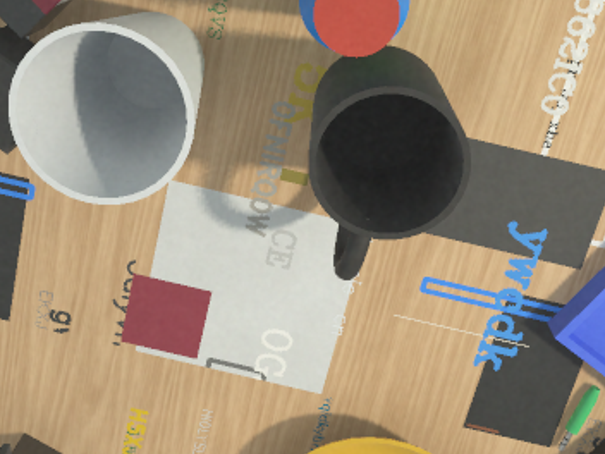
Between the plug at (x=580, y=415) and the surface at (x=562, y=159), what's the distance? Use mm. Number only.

147

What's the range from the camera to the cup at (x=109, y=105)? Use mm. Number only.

410

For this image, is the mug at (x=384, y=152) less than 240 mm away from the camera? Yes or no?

no

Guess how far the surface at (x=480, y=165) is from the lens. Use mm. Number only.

439

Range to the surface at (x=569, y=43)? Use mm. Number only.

413

